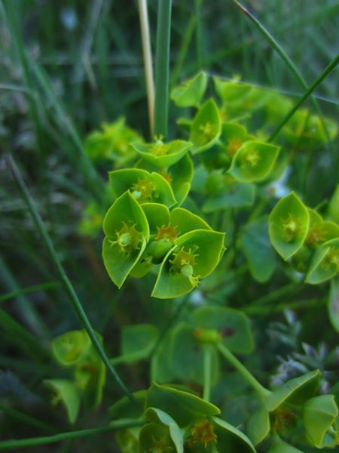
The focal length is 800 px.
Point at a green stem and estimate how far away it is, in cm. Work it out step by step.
Location: (65, 277)
Endpoints: (6, 157), (132, 402)
Apparent size = sqrt((132 - 6)^2 + (402 - 157)^2) = 276 px
Physical size: about 5.8 cm
Depth = focal length * physical size / apparent size = 800 * 5.8 / 276 = 16.8 cm
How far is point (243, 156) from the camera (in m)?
0.198
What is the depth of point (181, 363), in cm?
22.0
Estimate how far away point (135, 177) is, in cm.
18.1
